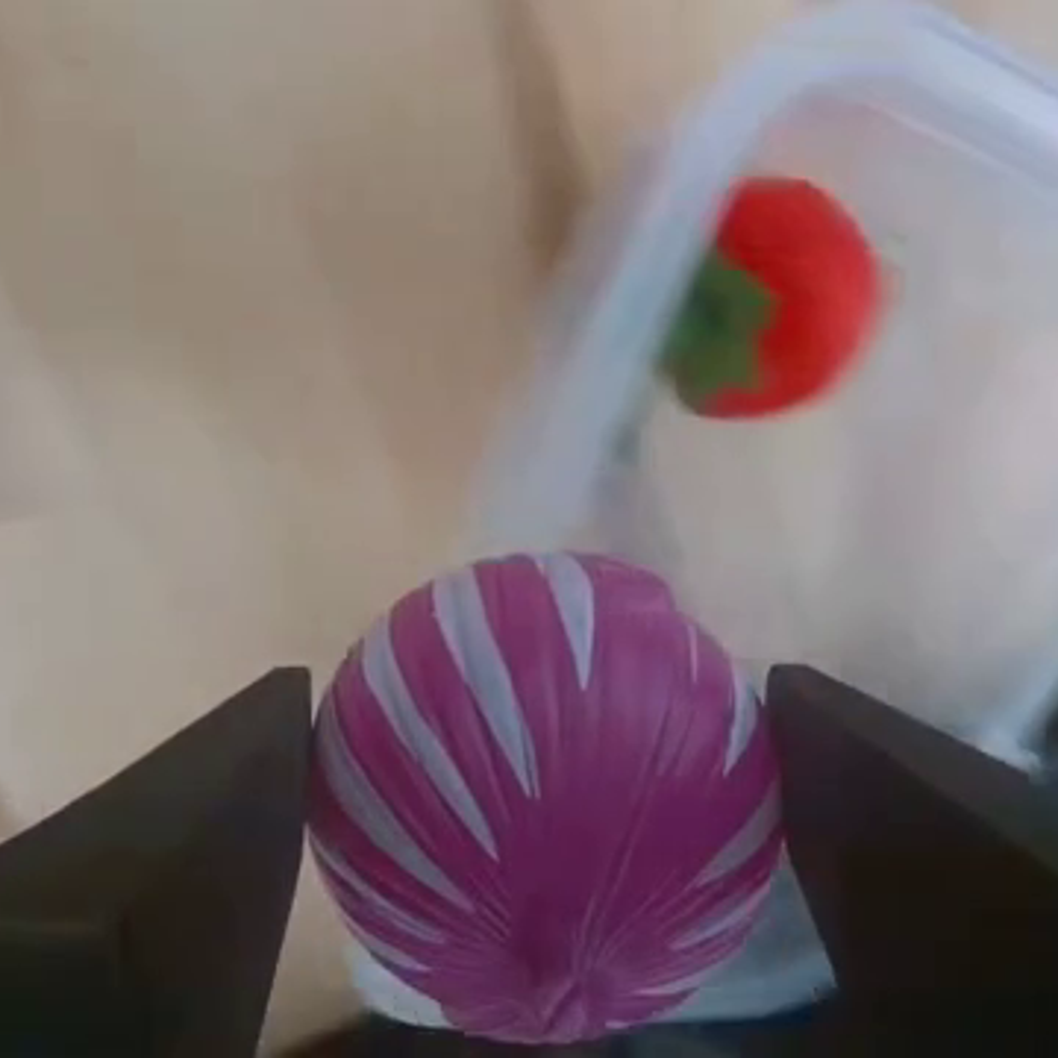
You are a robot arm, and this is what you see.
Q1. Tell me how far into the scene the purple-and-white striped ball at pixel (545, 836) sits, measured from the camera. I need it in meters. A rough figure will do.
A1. 0.09 meters

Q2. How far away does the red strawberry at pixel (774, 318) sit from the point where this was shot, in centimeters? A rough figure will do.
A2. 15 centimeters

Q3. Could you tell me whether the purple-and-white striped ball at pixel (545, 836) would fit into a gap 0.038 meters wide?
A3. no

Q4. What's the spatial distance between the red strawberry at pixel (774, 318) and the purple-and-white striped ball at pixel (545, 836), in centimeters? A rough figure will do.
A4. 9 centimeters

